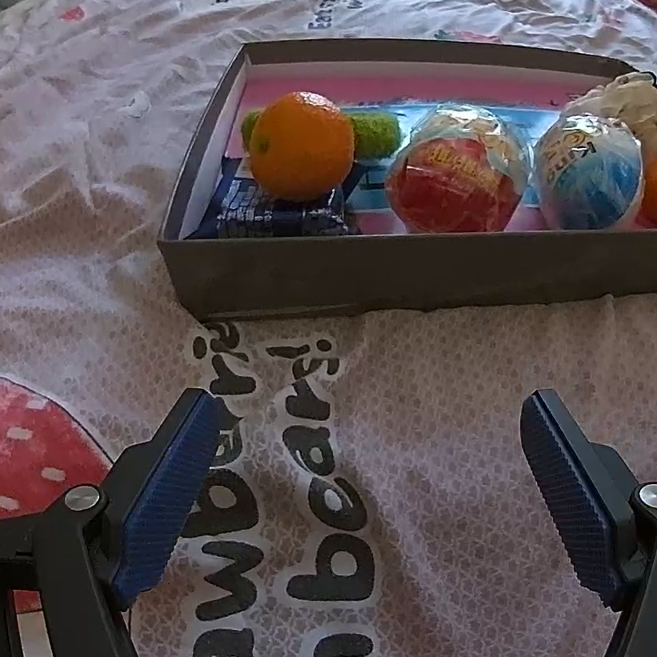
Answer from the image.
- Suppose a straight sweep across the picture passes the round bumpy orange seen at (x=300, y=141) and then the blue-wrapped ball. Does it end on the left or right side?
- right
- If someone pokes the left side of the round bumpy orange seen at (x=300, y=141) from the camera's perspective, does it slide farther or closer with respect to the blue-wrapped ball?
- closer
